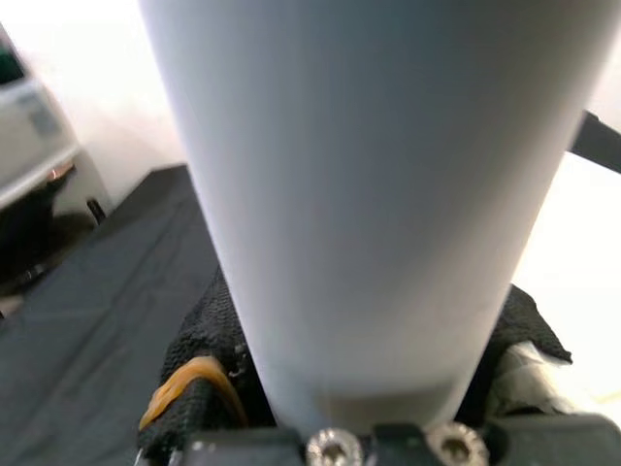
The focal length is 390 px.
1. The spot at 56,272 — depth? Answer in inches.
Approx. 20.6 inches
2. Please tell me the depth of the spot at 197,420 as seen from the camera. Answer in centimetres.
Approx. 6.2 centimetres
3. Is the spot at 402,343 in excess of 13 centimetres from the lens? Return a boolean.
False
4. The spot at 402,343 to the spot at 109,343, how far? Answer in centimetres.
Approx. 39.8 centimetres
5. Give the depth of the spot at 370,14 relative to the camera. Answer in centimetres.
Approx. 3.7 centimetres
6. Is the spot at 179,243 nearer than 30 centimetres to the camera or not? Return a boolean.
False
